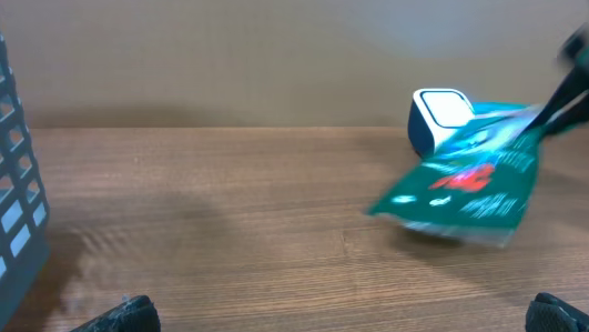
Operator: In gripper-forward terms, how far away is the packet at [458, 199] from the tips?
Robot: 8.5 inches
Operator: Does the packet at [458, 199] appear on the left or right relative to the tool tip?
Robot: right
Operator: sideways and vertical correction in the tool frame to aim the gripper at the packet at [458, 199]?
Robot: right: 4.0 inches and down: 3.2 inches
